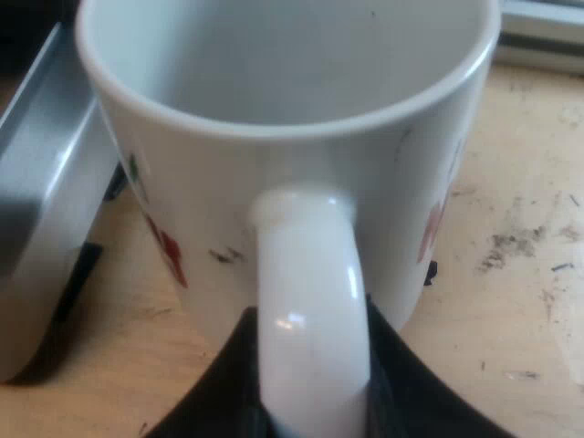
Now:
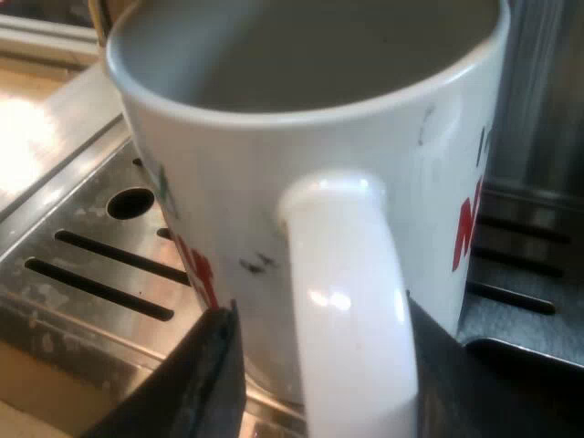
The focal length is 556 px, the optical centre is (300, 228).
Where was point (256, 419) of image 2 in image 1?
out of view
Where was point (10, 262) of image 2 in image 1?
out of view
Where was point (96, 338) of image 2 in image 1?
out of view
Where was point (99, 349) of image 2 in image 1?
out of view
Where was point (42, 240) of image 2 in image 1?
out of view
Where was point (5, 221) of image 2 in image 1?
out of view
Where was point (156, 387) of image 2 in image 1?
on the gripper
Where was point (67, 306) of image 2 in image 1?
out of view
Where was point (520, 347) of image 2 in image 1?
out of view
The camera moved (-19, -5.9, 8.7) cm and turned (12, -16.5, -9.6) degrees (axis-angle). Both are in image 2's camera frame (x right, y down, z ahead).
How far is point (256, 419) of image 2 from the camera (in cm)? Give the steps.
Match in image 1: out of view, so can't triangulate
Depth ≈ 15.4 cm
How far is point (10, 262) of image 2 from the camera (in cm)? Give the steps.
Match in image 1: out of view, so can't triangulate
Depth ≈ 21.0 cm
